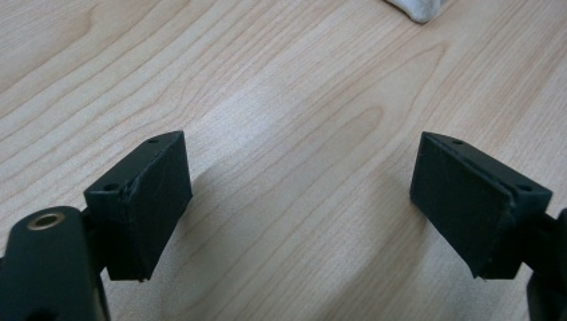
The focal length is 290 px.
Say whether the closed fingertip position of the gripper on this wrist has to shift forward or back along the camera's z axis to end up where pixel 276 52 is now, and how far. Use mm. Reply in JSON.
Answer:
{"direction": "forward", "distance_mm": 30}

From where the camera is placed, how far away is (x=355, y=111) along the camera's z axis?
126mm

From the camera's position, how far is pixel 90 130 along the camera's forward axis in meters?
0.120

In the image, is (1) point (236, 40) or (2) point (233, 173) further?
(1) point (236, 40)

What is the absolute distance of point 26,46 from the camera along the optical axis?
0.136 meters

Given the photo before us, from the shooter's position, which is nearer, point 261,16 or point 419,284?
point 419,284

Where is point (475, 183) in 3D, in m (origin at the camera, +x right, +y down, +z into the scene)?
(0.049, 0.006, 0.073)

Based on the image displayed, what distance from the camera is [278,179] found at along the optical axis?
113 mm

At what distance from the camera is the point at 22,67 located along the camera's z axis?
13.1 centimetres

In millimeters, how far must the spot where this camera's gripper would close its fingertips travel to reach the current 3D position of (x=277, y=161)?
12

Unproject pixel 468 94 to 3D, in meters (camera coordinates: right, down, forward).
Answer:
(0.084, -0.030, 0.131)

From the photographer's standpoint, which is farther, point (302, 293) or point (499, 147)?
point (499, 147)

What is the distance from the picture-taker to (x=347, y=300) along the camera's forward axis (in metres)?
0.098

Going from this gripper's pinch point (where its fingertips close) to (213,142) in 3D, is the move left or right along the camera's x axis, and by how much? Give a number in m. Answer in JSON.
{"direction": "left", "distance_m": 0.033}

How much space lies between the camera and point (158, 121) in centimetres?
12.2

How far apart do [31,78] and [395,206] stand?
166mm

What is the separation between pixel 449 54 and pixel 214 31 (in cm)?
11.5

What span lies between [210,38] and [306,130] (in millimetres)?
67

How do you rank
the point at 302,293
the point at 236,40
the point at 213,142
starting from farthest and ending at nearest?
the point at 236,40
the point at 213,142
the point at 302,293

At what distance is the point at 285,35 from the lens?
142mm

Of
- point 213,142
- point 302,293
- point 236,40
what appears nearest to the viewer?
point 302,293

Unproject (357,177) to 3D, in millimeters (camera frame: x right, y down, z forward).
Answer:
(29, 6, 114)

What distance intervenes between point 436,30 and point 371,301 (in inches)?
5.19

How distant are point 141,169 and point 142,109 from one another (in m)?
0.064

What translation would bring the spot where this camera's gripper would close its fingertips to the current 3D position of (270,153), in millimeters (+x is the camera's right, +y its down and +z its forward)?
(-10, 2, 10)

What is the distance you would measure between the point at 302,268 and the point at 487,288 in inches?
2.55

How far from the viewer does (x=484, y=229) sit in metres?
0.071
